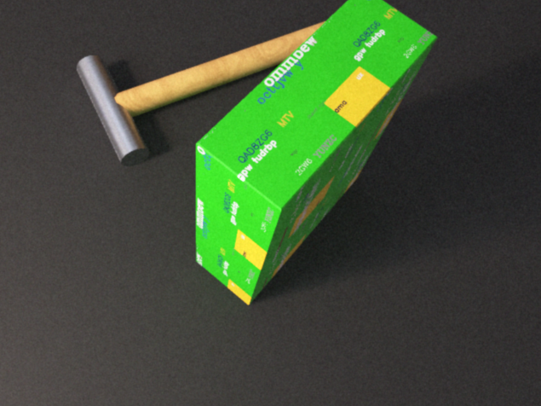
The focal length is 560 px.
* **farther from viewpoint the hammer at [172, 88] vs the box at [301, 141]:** hammer
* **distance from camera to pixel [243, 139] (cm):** 30.2
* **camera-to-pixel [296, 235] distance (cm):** 42.5
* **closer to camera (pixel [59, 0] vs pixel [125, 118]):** pixel [125, 118]
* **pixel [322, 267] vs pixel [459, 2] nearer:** pixel [322, 267]
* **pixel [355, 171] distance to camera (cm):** 47.3
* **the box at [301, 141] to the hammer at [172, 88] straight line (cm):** 25.0
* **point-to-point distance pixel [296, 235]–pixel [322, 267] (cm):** 7.6
